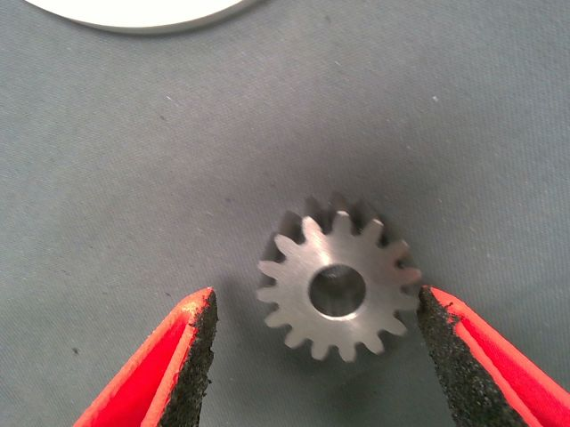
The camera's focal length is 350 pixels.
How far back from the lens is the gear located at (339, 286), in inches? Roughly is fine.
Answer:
~4 inches
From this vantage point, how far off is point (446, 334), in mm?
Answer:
~84 millimeters
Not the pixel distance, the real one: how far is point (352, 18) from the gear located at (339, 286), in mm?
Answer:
~75 millimeters
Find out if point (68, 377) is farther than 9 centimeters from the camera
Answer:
Yes
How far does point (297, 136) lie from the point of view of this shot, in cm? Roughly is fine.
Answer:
~10 centimeters
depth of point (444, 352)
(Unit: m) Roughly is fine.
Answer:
~0.08 meters
